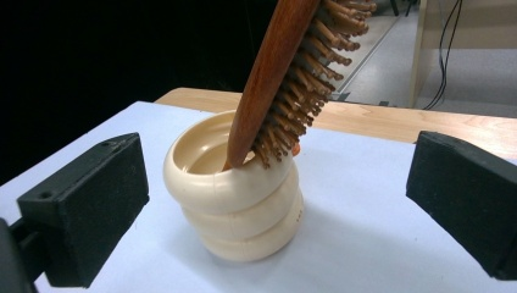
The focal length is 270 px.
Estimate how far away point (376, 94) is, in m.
1.684
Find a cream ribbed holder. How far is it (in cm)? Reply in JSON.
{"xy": [238, 195], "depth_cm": 17.6}
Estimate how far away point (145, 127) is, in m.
0.471
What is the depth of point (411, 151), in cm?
28.2
